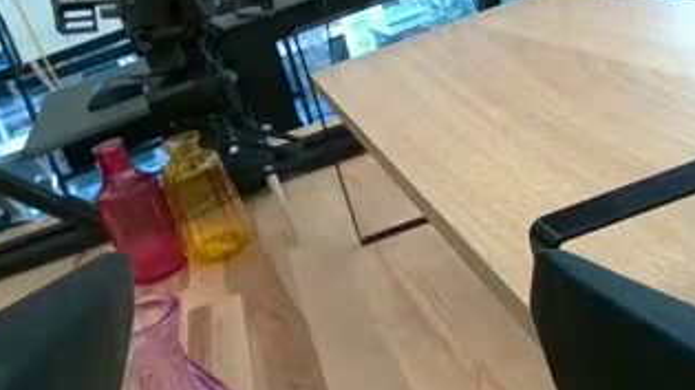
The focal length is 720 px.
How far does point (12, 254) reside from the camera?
770 millimetres

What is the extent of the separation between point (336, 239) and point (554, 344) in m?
0.507

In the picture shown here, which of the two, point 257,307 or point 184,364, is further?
point 257,307

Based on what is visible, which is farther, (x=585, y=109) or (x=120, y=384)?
(x=585, y=109)

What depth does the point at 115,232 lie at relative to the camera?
63.7 cm

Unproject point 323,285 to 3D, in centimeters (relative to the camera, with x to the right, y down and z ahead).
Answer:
(-2.0, 6.7, 54.3)

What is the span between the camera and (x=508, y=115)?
320 mm

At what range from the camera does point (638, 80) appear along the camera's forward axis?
0.313 metres

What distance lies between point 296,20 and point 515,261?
1.020 m

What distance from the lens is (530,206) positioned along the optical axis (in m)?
0.237

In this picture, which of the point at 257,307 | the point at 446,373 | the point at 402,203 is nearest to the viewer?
the point at 446,373

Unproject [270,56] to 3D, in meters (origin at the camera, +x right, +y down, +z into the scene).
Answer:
(-0.129, -0.229, 1.160)

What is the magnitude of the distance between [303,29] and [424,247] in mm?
720

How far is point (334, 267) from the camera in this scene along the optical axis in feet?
1.854

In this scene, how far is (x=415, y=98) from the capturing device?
1.275ft

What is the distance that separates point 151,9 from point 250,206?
256 mm

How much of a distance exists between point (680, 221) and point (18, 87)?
10.970 feet

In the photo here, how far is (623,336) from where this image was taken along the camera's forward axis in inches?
3.46

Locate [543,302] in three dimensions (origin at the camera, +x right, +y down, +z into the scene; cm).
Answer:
(2.8, 1.5, 10.8)

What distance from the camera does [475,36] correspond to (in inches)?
18.64

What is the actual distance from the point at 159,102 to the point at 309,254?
234 millimetres

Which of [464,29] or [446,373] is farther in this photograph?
[464,29]

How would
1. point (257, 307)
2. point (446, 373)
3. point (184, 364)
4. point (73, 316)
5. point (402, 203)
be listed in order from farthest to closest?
1. point (402, 203)
2. point (257, 307)
3. point (184, 364)
4. point (446, 373)
5. point (73, 316)
